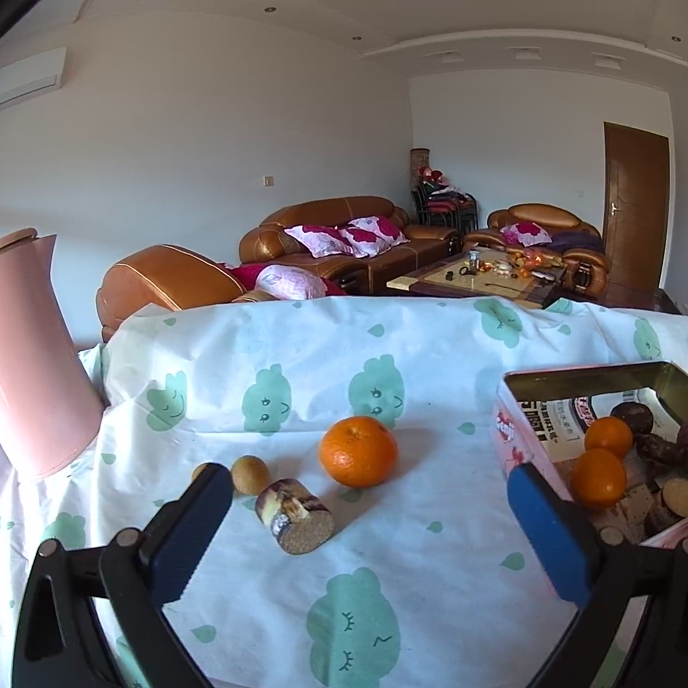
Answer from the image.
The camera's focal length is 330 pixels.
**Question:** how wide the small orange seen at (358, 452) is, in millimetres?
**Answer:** 46

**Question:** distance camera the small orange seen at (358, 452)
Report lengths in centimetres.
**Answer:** 18.8

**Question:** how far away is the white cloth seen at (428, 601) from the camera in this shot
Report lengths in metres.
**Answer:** 0.131

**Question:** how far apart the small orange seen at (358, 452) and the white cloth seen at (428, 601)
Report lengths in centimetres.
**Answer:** 9.3

